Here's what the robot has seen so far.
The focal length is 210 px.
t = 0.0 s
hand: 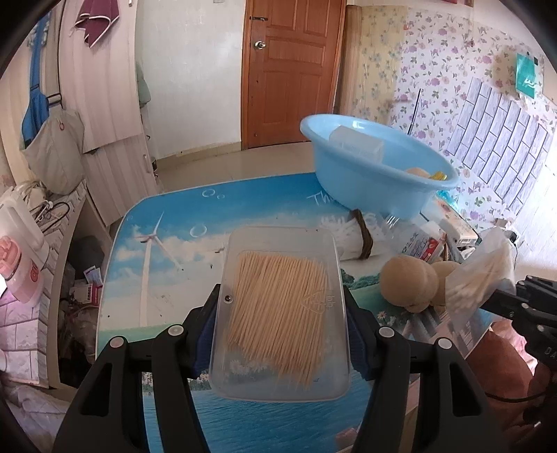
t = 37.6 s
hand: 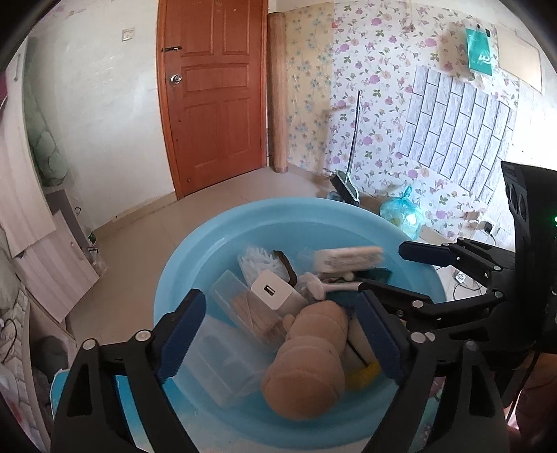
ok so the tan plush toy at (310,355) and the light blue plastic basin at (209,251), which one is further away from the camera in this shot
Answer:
The light blue plastic basin.
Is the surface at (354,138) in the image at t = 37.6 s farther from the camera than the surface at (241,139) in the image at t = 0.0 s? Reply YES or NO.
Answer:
NO.
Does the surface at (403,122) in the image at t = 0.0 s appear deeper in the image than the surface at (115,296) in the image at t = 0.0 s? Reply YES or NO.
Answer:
YES.
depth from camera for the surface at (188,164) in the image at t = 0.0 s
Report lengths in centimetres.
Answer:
145.9 centimetres.
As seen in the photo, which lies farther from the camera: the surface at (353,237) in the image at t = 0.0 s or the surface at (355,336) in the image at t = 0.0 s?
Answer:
The surface at (353,237) in the image at t = 0.0 s.
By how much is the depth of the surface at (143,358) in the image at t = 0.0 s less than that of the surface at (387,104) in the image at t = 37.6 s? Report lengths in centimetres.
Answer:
93.7 centimetres.
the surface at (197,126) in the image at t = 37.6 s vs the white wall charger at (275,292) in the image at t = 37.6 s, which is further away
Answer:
The surface at (197,126) in the image at t = 37.6 s.
